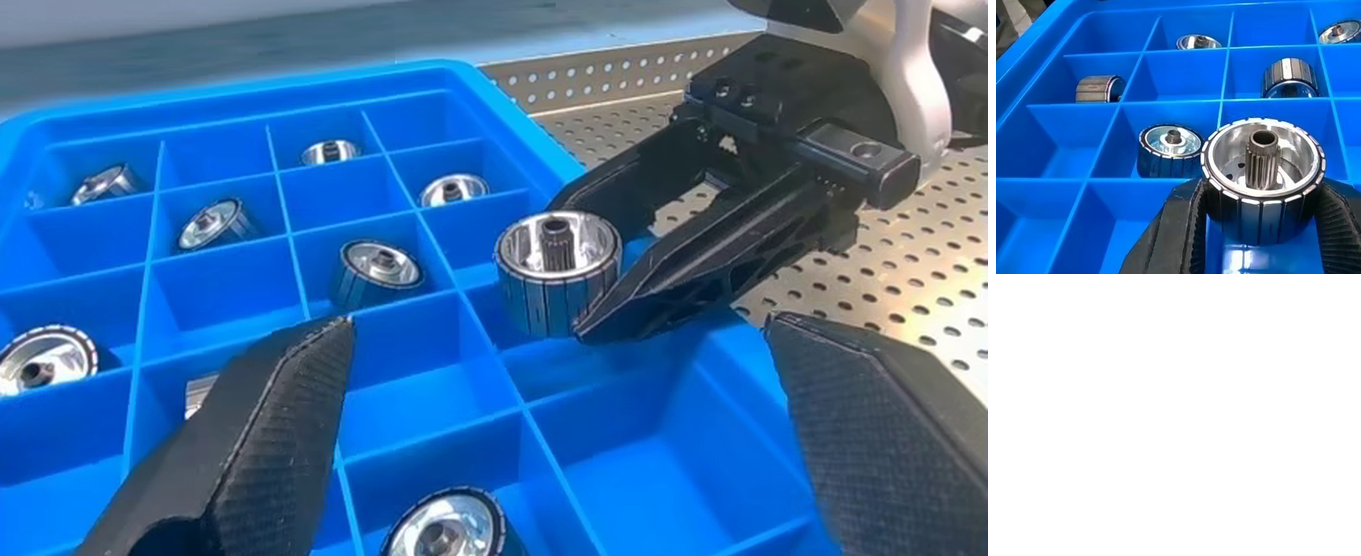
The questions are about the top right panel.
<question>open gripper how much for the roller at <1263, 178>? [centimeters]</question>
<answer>approx. 3.2 centimeters</answer>
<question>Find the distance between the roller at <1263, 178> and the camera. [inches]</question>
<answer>approx. 3.5 inches</answer>
